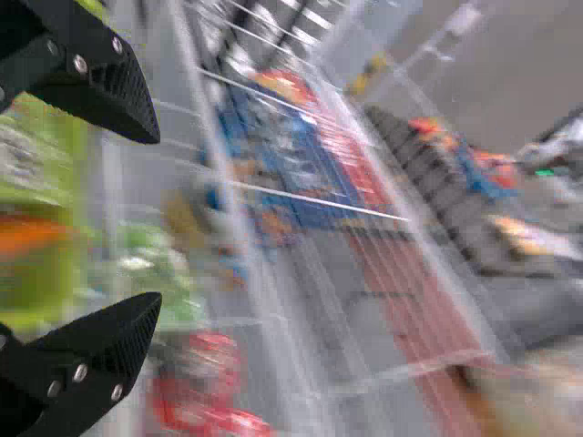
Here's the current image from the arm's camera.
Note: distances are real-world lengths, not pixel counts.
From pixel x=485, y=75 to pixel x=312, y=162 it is 5.0 feet.
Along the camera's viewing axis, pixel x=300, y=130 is 1.6 feet out.
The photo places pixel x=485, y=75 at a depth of 5.3 feet.
